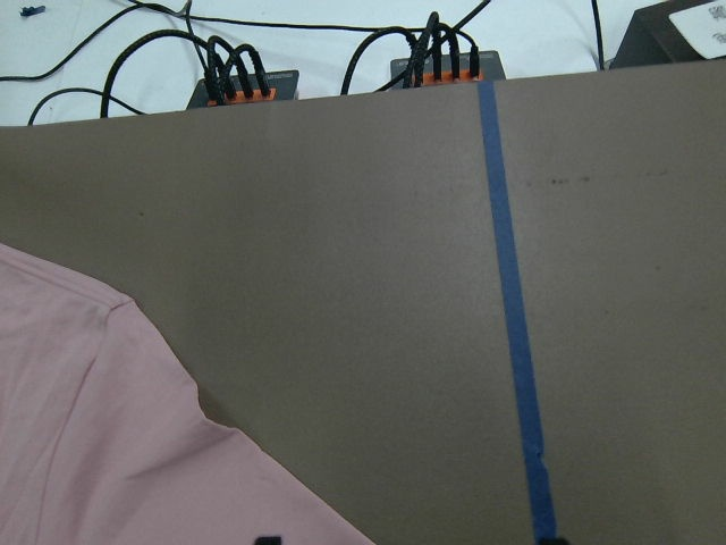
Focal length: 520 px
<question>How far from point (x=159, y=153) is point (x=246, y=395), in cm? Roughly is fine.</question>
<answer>17 cm</answer>
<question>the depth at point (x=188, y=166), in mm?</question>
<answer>333 mm</answer>
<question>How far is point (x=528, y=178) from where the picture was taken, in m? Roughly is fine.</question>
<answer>0.30 m</answer>
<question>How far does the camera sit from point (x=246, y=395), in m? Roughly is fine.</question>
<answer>0.27 m</answer>
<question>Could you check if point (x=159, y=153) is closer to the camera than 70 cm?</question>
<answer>Yes</answer>
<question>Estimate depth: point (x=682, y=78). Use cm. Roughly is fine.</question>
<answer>32 cm</answer>
